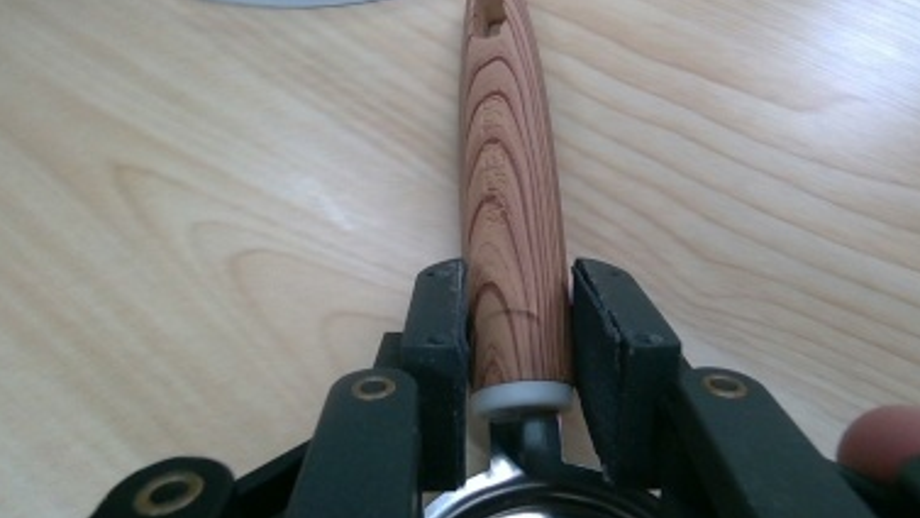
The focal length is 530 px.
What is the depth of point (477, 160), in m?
0.10
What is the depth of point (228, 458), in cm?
11.2
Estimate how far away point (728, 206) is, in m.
0.13
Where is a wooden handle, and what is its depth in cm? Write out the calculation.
Position in the image: (513, 245)
Edges: (462, 194), (557, 188)
Span in the image = sqrt((557 - 462)**2 + (194 - 188)**2) = 95 px
Real span ~ 1.8 cm
Depth = focal length * real span / span in the image = 530 * 1.8 / 95 = 10.0 cm
